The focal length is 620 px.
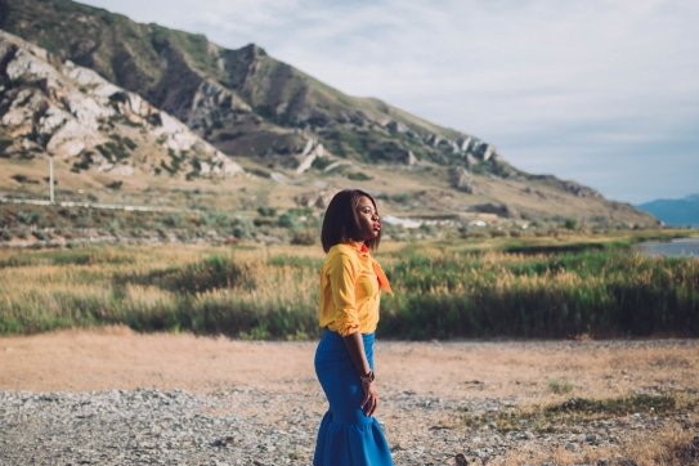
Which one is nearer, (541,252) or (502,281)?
(502,281)

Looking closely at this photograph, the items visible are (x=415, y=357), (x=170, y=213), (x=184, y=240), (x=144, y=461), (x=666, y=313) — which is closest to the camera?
(x=144, y=461)

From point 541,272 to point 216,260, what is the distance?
33.9ft

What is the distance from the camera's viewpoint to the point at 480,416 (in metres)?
6.88

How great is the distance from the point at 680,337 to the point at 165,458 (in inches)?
444

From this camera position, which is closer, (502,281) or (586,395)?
(586,395)

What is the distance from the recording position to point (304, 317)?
15.0 m

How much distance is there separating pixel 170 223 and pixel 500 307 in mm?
38637

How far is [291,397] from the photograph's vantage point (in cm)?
847

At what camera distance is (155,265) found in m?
22.7

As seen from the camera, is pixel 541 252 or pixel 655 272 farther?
pixel 541 252

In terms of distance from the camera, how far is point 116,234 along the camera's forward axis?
140ft

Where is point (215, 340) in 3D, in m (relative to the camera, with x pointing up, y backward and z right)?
(-2.40, -13.80, -2.98)

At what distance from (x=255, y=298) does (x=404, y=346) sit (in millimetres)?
4519

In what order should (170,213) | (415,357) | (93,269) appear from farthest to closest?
(170,213) > (93,269) > (415,357)

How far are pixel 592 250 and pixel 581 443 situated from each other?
30312 mm

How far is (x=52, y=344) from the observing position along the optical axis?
12.7 m

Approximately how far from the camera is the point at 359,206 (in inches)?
149

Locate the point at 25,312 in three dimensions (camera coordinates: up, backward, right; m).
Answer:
(-1.98, -15.54, -8.10)

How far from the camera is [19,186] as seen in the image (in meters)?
69.0

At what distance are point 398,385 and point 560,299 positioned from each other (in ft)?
22.4

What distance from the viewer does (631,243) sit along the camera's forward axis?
137ft

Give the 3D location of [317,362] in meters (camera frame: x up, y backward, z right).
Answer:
(-0.78, -3.72, -0.19)
